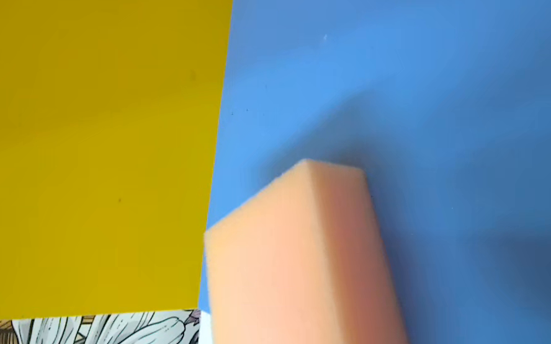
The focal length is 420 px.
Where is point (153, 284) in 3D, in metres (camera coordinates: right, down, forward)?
(-0.063, 0.055, 0.231)

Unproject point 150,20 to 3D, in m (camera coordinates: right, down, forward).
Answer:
(-0.068, -0.079, 0.232)

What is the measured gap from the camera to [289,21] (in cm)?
20.9

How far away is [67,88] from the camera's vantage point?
209 millimetres

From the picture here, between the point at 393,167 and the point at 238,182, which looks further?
the point at 238,182

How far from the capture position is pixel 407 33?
145 mm

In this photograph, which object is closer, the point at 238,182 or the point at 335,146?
the point at 335,146

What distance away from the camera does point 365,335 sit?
11.6 cm

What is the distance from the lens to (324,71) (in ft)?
0.591

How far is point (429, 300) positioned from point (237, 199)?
0.123 meters

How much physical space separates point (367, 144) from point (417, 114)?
0.078 ft

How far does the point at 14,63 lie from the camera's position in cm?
19.7

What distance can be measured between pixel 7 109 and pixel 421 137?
0.180m

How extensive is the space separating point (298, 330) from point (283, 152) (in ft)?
0.291

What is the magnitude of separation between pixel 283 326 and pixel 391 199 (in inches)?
2.07

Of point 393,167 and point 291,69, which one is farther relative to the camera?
point 291,69

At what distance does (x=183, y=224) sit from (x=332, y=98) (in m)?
0.114

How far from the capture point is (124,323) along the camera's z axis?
1.771 ft

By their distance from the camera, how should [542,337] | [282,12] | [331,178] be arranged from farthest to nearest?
1. [282,12]
2. [331,178]
3. [542,337]

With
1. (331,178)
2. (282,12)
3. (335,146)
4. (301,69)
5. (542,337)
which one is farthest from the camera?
(282,12)

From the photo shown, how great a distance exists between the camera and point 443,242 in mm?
124

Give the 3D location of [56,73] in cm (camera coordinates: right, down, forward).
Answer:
(-10.4, -4.5, 20.6)

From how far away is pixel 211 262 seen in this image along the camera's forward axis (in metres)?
0.178
